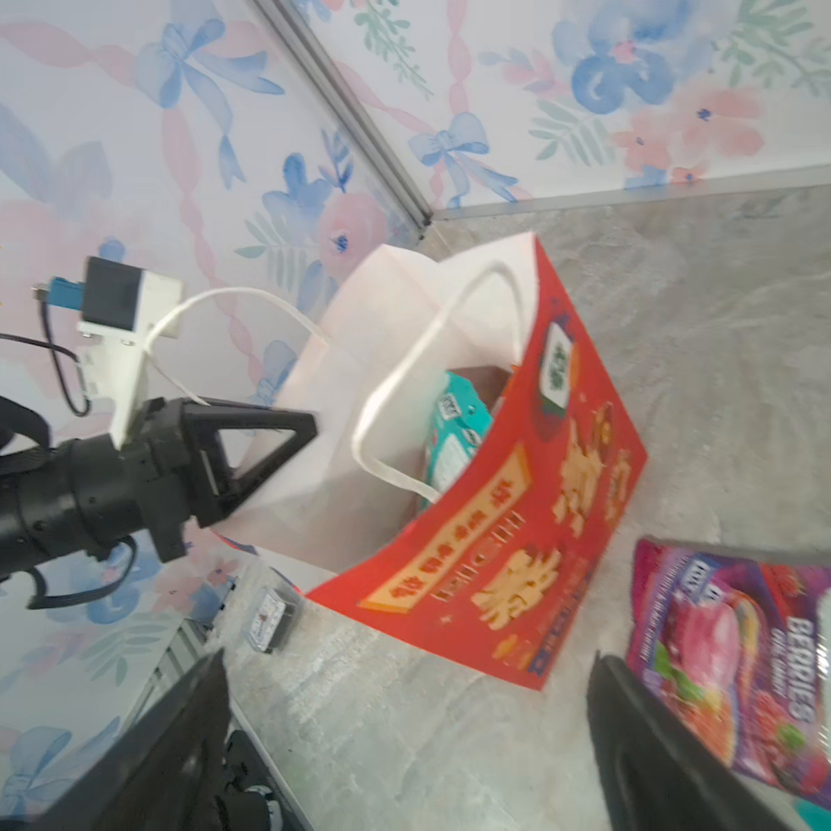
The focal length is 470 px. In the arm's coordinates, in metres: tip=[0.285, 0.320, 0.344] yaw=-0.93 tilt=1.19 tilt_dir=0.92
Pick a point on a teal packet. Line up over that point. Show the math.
Teal packet: pixel (460, 420)
Where the gripper would land: (680, 752)
Offset right in the image ≈ -0.062 m
Offset up in the image ≈ 0.186 m
Image right, in the arm's axes = (cos(yaw), sin(yaw)) = (cos(-0.93), sin(-0.93)) = (0.598, -0.802)
Image up, in the arm's axes = (-sin(yaw), cos(yaw)) = (0.802, 0.598)
Move = offset right · image right + offset up · image up = -0.062 · (0.598, -0.802) + 0.186 · (0.802, 0.598) = (0.112, 0.161) m
Target = tip + move = (0.285, 0.320) + (0.112, 0.161) = (0.397, 0.481) m
Distance to move = √(0.112² + 0.161²) = 0.196 m
Lined up already (within 0.02 m)? 0.196 ≥ 0.02, so no
